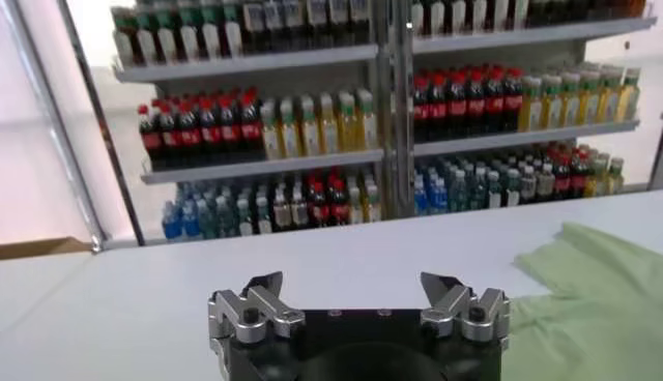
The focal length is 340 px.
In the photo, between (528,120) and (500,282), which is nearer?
(500,282)

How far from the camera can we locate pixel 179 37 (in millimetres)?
1119

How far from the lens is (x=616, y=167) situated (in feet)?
4.394

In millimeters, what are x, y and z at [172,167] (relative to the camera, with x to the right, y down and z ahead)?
(-584, -91, 1232)

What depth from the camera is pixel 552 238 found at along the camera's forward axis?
49.3 centimetres

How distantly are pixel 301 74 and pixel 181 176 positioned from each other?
644 millimetres

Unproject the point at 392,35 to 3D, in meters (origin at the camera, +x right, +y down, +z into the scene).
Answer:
(0.180, -0.478, 1.037)

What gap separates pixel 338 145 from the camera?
1.252 metres

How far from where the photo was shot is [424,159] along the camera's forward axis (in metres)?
1.501

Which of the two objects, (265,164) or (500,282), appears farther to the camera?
(265,164)

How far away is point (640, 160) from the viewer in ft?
6.606

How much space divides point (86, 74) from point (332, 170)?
891mm

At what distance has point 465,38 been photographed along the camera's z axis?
3.744ft

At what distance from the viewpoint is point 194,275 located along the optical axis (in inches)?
18.83

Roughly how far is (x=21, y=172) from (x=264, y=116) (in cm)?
154.8

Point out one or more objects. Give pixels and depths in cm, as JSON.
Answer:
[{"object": "shirt", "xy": [591, 299], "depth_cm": 37.5}]

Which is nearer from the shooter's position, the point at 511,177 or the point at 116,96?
the point at 511,177

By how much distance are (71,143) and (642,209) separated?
2.274 metres
